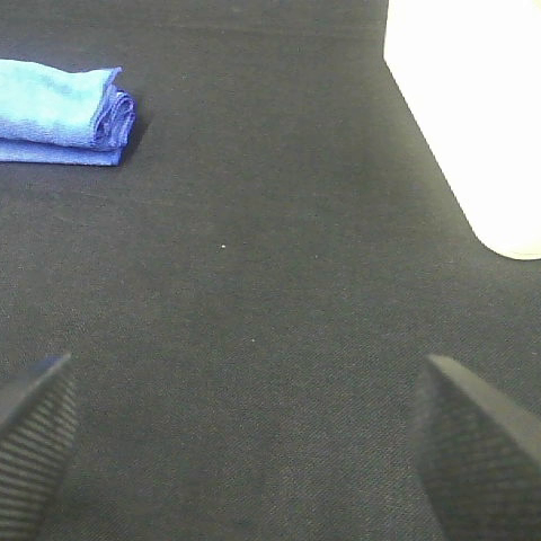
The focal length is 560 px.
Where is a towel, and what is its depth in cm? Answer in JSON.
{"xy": [14, 109], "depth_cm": 49.5}
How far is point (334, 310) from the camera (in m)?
0.411
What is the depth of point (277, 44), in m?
0.663
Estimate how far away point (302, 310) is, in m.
0.412
